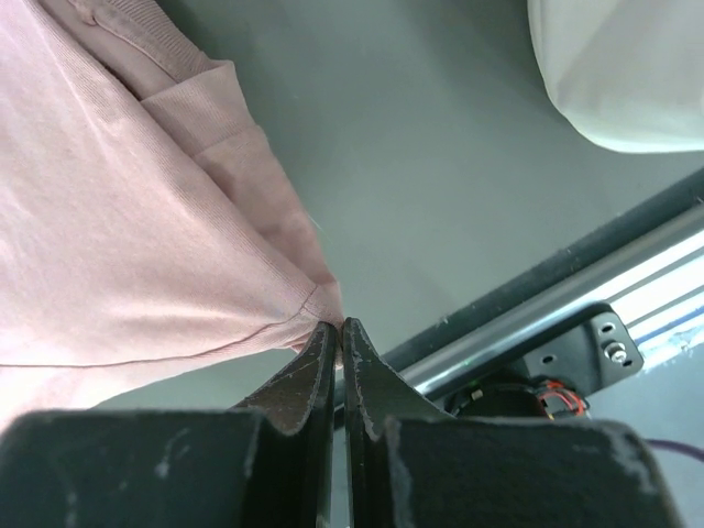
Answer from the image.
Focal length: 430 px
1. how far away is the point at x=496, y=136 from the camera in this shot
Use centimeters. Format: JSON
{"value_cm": 20.5}
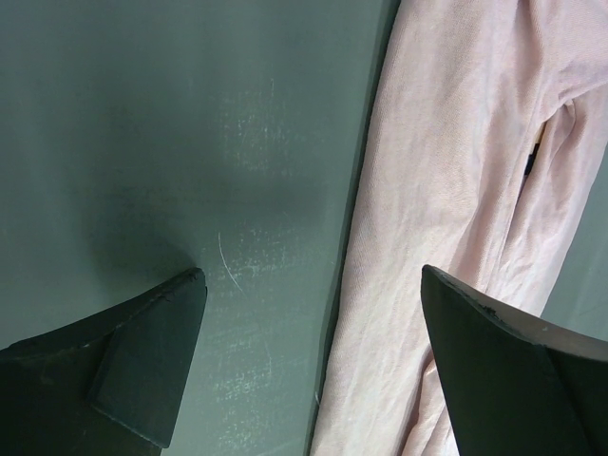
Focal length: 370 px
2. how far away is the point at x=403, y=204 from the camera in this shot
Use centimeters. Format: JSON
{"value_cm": 18.3}
